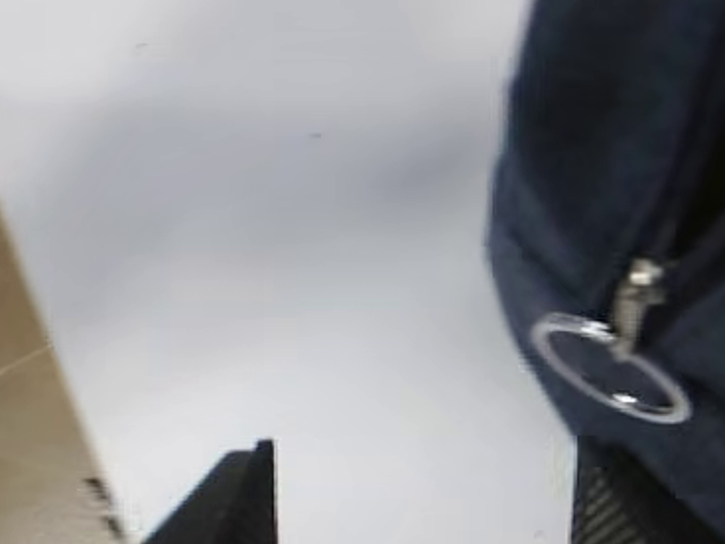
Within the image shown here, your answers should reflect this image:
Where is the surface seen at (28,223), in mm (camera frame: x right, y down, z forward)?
(-111, -16, 335)

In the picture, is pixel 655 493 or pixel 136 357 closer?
pixel 655 493

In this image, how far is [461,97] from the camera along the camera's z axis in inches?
12.85

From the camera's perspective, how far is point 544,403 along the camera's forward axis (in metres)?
0.276

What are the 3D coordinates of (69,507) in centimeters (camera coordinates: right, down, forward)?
(-35.0, 28.4, 118.5)

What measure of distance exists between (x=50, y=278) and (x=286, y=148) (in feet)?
0.288

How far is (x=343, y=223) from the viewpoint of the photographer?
12.36 inches

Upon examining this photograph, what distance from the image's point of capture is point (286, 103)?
33.7 cm

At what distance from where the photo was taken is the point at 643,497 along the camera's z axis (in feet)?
0.321

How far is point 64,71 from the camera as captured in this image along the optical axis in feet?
1.179

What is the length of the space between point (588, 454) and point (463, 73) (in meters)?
0.237

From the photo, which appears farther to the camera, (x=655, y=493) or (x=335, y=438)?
(x=335, y=438)

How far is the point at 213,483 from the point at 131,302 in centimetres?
21.8

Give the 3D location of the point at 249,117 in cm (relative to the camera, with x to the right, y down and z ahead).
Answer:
(-3.9, -5.3, 33.7)

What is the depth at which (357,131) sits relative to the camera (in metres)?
0.328

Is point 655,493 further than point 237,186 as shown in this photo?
No

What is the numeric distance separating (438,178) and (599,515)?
8.66 inches

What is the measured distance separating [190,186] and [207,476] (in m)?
0.233

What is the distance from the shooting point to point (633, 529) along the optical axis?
0.091 metres

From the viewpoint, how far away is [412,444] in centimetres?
27.8

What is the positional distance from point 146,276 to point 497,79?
0.437 ft
